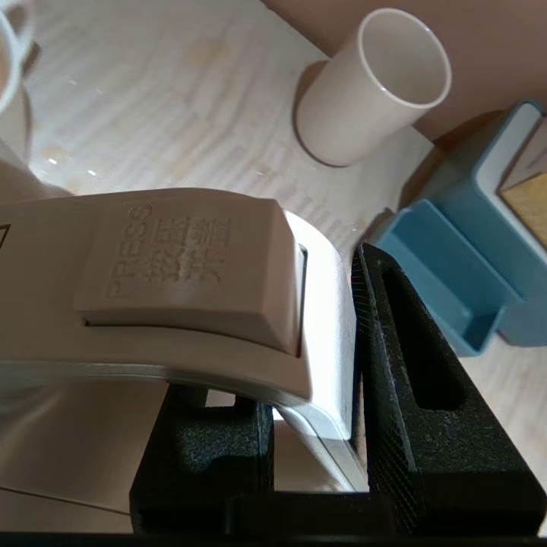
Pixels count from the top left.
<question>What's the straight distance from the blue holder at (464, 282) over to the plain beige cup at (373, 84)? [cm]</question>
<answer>~17.7 centimeters</answer>
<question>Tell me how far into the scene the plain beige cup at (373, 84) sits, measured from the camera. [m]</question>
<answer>~0.299 meters</answer>
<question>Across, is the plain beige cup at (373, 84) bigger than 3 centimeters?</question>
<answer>Yep</answer>
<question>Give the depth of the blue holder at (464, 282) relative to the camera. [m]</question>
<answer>~0.388 meters</answer>
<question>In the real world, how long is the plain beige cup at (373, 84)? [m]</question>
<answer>~0.117 meters</answer>
